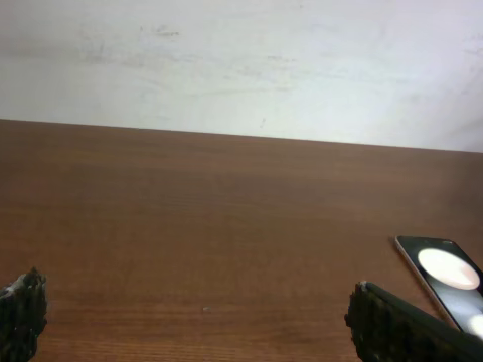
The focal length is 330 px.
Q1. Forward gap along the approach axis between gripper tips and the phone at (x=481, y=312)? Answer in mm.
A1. 147 mm from the fingertips.

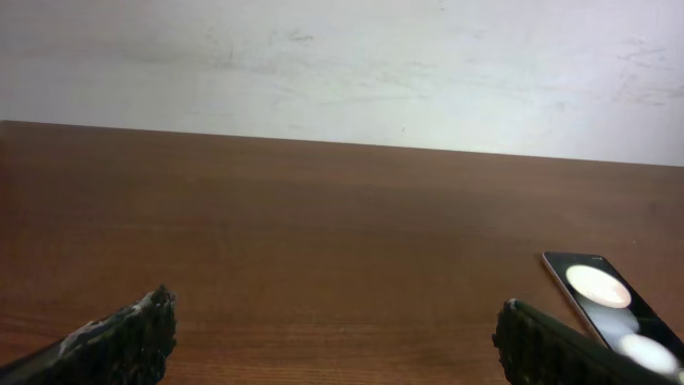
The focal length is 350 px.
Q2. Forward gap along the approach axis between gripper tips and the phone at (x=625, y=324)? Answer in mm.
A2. 157 mm from the fingertips.

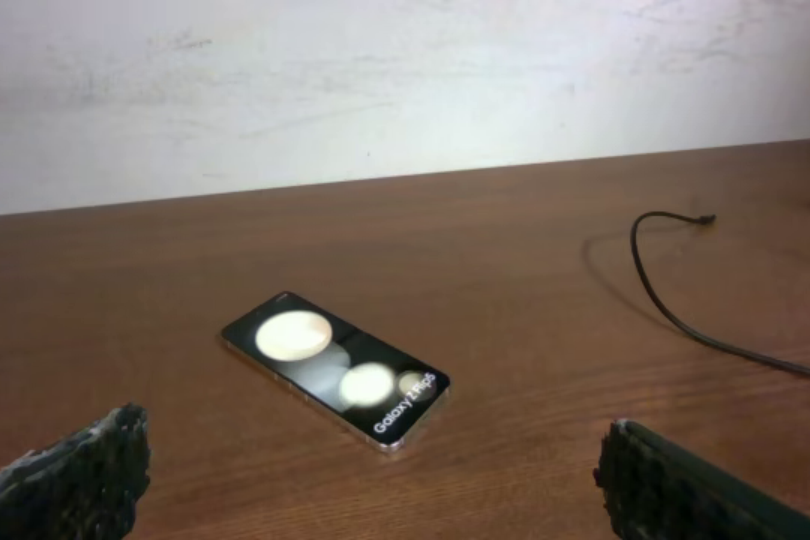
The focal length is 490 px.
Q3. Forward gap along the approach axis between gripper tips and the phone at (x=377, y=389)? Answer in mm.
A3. 183 mm from the fingertips.

